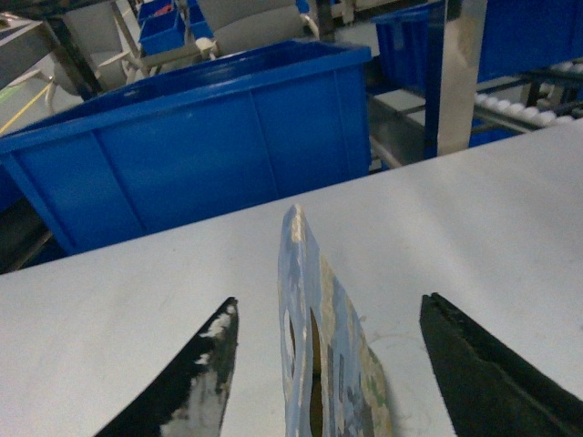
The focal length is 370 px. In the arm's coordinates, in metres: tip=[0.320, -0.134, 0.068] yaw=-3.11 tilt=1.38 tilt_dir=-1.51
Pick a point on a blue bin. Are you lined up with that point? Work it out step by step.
Blue bin: pixel (205, 140)
Spot straight below the gripper: (362, 424)
Error right in the image ≈ -0.146 m
Error up in the image ≈ 0.345 m
Image right, in the arm's axes = (cos(yaw), sin(yaw)) = (cos(-3.11), sin(-3.11)) = (-1.000, -0.032)
Image up, in the arm's axes = (-sin(yaw), cos(yaw)) = (0.032, -1.000)
Move = error right × image right + error up × image up = -0.146 × (-1.000, -0.032) + 0.345 × (0.032, -1.000) = (0.157, -0.340) m
Goal = tip + move = (0.320, -0.134) + (0.157, -0.340) = (0.477, -0.474) m
Distance to move = √(0.157² + (-0.340)²) = 0.374 m
Lined up (within 0.02 m)? 0.374 ≥ 0.02, so no
